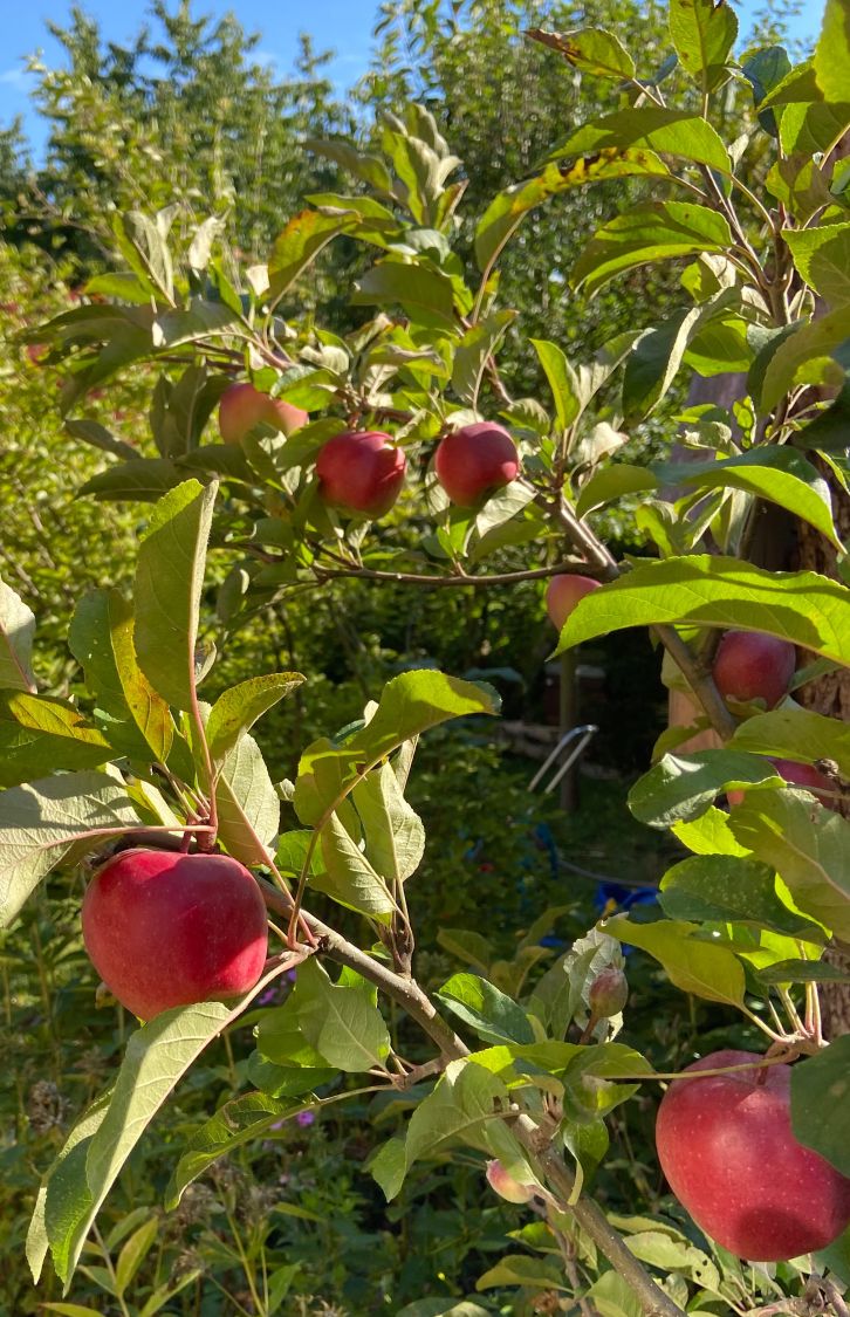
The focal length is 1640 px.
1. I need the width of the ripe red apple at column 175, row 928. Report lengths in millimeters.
69 mm
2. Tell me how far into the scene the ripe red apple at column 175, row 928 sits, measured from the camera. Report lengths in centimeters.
60.1 cm
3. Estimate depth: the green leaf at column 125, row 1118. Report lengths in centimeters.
54.4 cm
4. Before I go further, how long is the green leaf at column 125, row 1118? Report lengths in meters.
0.127 m
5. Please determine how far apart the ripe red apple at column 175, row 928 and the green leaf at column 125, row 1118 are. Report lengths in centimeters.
7.9 cm
